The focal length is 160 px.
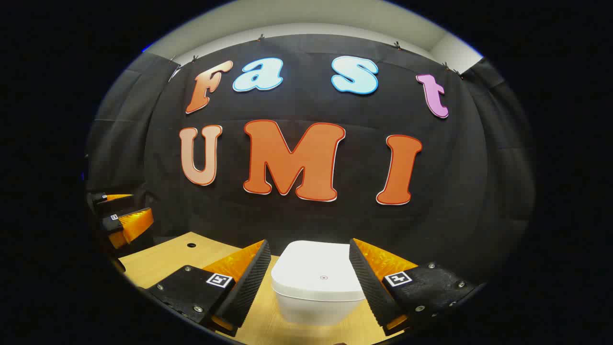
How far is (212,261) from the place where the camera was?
0.477 metres

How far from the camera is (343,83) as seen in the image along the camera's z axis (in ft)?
1.598

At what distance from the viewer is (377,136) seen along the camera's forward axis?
0.504m

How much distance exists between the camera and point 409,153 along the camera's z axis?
1.620 feet

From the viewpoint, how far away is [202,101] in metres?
0.539

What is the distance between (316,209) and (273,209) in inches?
6.66

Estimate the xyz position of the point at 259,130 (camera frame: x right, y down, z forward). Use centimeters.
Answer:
(-17.9, -19.9, 53.6)

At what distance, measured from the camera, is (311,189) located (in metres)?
0.551

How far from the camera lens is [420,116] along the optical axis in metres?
0.472

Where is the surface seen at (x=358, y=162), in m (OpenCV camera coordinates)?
(0.182, -0.056, 0.524)

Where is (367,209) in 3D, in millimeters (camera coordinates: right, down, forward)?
(228, 141, 544)

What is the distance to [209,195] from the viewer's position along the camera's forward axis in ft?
1.949

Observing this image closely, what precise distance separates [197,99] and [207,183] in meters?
0.492

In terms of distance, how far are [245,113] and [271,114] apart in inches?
4.51

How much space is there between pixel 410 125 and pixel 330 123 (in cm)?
33.1

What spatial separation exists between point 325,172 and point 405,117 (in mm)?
421

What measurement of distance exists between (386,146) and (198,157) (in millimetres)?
796

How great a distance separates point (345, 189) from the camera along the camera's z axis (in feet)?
1.777
